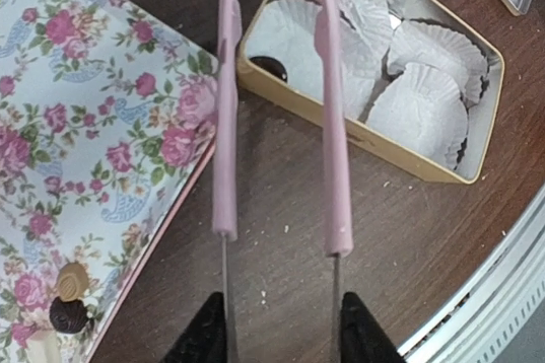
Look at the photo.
Input: If x were measured leftward from the right edge, which of the floral tray located at [80, 101] and the image centre would have the higher x, the centre or the object?
(A) the centre
(B) the object
Output: (B) the object
Input: If this image were projected onto a see-through screen, is the floral tray located at [80, 101] on the left or right for viewers behind the screen?
(A) right
(B) left
Output: (A) right
